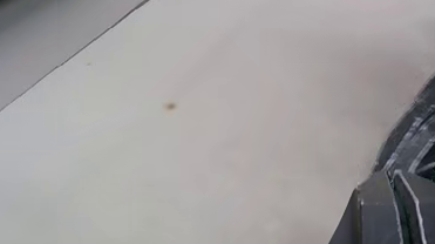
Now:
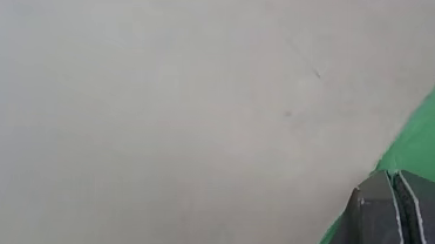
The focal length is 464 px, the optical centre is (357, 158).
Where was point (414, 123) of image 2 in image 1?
out of view
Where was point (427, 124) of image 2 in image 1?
out of view
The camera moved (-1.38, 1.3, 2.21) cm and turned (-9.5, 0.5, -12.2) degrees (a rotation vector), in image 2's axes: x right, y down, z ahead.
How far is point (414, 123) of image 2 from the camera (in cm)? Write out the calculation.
Same point in image 1: out of view, so can't triangulate
Depth by eye ≈ 12.0 cm
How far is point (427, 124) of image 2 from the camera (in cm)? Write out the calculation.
Same point in image 1: out of view, so can't triangulate
Depth by eye ≈ 11.6 cm
